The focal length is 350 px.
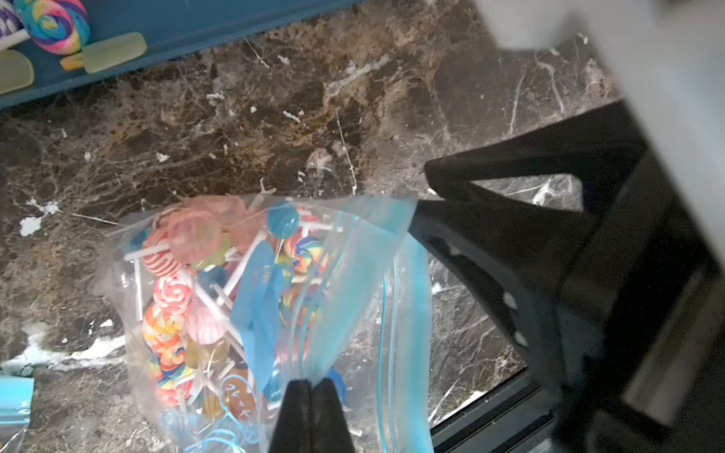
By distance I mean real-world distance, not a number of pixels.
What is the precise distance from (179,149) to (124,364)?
0.11m

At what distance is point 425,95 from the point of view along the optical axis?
210mm

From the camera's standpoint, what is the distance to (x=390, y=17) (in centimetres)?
19.3

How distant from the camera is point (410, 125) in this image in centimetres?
20.9

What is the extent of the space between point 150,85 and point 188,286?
9.2cm

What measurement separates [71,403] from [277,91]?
18.5 centimetres

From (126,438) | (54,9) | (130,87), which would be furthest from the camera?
(126,438)

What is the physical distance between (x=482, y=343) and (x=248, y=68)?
22.3 centimetres

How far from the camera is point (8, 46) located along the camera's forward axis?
11.9 cm

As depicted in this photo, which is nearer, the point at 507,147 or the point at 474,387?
the point at 507,147

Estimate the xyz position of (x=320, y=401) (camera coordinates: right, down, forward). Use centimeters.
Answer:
(-1.1, 3.9, 8.6)

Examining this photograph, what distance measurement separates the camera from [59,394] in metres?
0.16

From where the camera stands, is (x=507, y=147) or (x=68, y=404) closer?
(x=507, y=147)

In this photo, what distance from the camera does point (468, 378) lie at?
0.857 ft

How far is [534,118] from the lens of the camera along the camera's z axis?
243 mm

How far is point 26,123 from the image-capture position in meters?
0.13

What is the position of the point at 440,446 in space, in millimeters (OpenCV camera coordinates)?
(51, 140, 261)

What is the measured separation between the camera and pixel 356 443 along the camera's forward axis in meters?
0.24

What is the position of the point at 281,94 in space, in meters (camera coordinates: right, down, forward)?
(-0.043, -0.066, 0.177)

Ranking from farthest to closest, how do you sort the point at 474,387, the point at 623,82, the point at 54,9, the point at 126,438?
the point at 474,387, the point at 126,438, the point at 54,9, the point at 623,82

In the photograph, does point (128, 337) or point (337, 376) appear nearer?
point (128, 337)

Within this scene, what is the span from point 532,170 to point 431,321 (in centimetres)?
12.8
